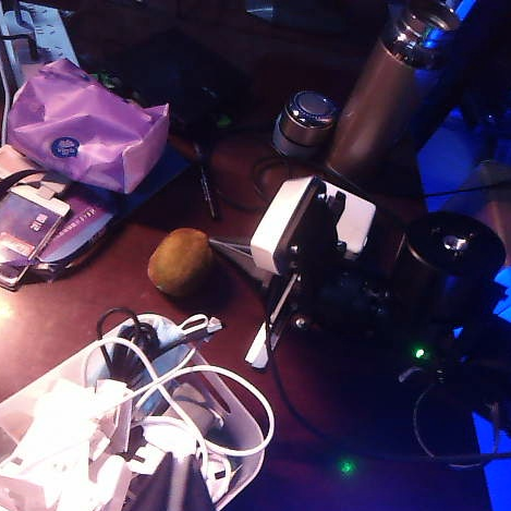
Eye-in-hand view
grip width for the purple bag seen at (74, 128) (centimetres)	9.5
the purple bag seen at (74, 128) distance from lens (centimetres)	48.5
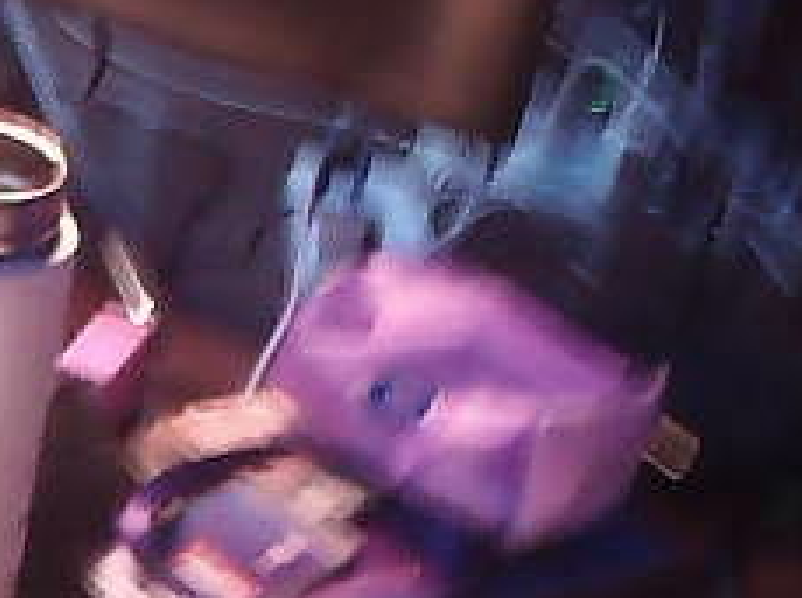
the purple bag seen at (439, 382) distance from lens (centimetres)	64.5
